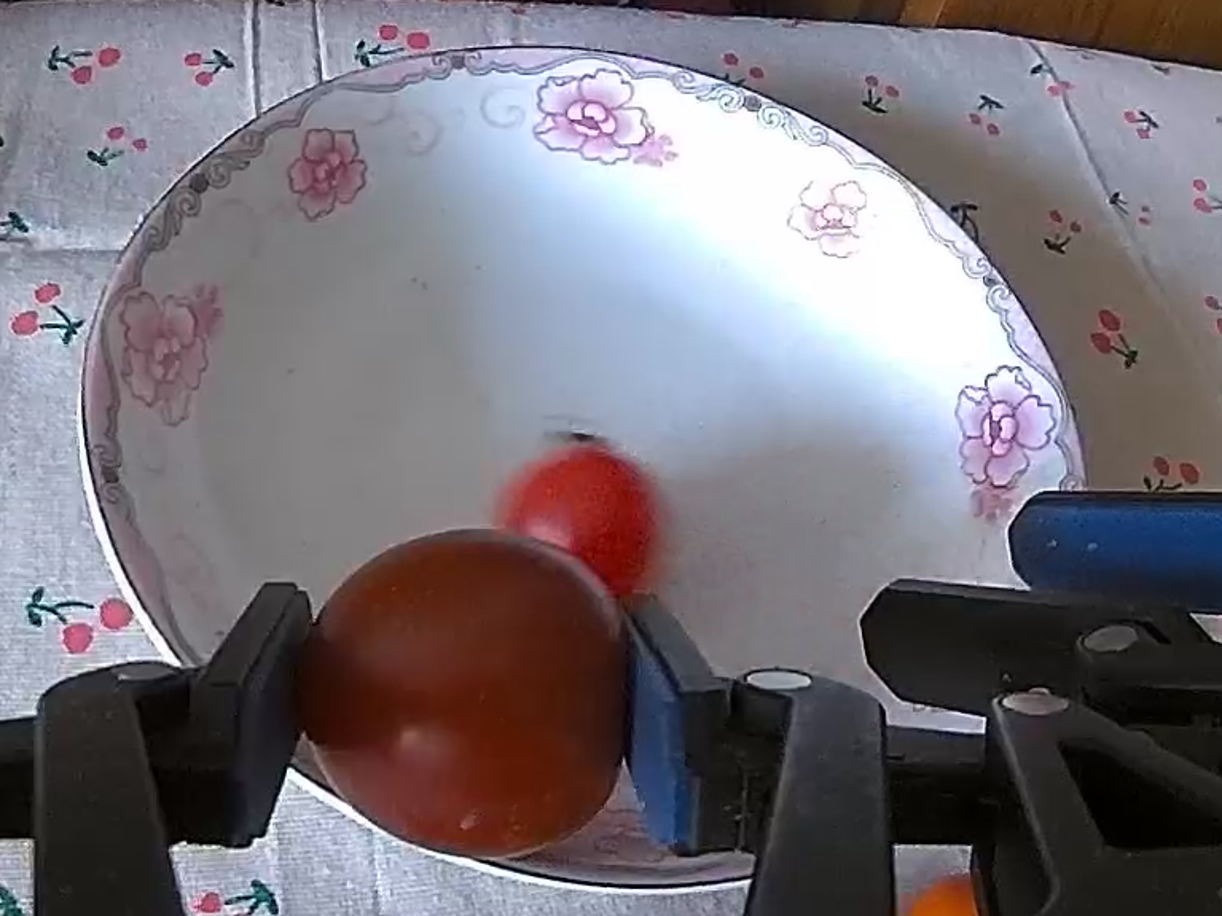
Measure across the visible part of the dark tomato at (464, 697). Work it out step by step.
Real size ~ 3.9 cm
Endpoints: (464, 531), (464, 854)
Size in pixels = 854 - 531 = 323 px
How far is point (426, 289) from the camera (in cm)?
24.9
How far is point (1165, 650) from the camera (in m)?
0.115
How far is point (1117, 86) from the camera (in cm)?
31.8
